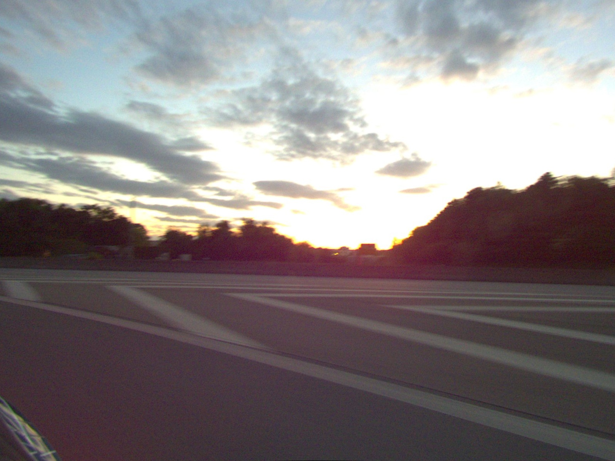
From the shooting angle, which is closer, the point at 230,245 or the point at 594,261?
the point at 594,261

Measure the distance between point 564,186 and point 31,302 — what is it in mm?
74419

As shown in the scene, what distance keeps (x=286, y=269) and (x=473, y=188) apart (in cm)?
5217

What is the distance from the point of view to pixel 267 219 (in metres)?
80.2

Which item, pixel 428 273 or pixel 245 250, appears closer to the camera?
pixel 428 273

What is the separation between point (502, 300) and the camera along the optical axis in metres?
9.11

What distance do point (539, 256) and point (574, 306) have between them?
4858 cm

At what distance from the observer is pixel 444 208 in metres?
74.0

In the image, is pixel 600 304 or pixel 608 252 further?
pixel 608 252

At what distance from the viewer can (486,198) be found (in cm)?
6361

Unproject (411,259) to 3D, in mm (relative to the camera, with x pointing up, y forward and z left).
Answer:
(-5112, 69210, -18923)

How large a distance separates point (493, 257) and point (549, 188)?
55.8 ft

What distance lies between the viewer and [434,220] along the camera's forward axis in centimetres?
7281

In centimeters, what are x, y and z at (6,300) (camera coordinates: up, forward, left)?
(-155, 907, 691)

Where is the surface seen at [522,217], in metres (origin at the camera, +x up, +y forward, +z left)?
(1.72, 52.28, -29.86)

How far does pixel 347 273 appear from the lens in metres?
25.5

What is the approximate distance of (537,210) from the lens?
171ft

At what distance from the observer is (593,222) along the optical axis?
47.2 metres

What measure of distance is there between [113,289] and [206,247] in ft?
200

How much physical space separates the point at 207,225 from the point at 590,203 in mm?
66029

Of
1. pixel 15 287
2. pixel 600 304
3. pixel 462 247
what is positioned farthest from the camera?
pixel 462 247

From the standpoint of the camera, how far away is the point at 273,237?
73.0 meters

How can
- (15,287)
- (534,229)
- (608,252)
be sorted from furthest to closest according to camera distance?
(534,229), (608,252), (15,287)
